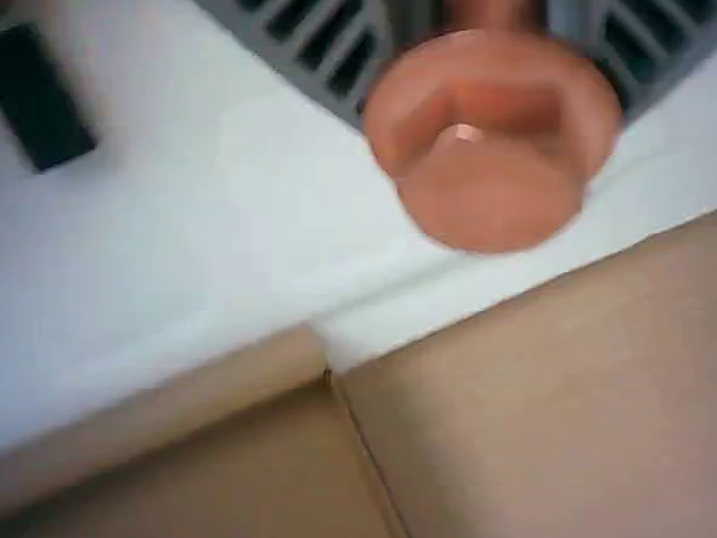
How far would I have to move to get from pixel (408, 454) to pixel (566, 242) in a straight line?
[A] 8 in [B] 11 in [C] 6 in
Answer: C
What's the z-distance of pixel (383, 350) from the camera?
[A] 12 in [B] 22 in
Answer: A
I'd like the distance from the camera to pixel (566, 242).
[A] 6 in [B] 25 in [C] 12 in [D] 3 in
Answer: C
